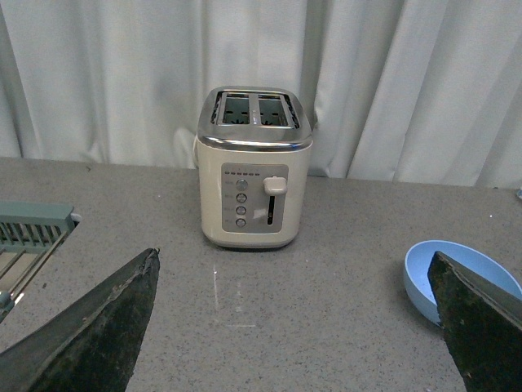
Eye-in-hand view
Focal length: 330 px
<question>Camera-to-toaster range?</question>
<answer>392 mm.</answer>
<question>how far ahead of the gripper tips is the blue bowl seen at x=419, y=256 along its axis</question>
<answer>270 mm.</answer>
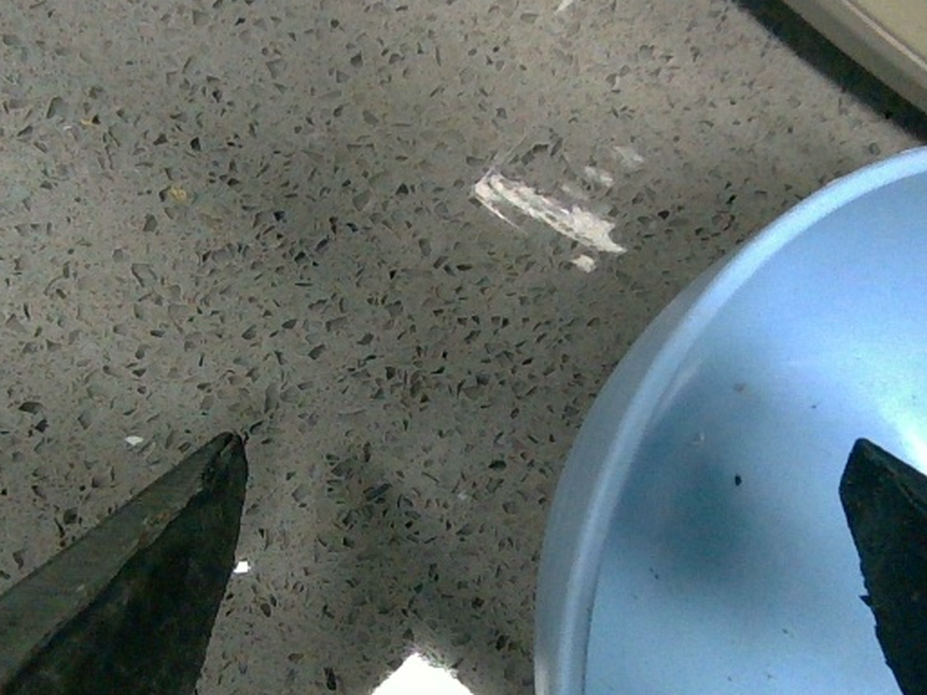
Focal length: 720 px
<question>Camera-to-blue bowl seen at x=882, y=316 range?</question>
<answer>132 mm.</answer>
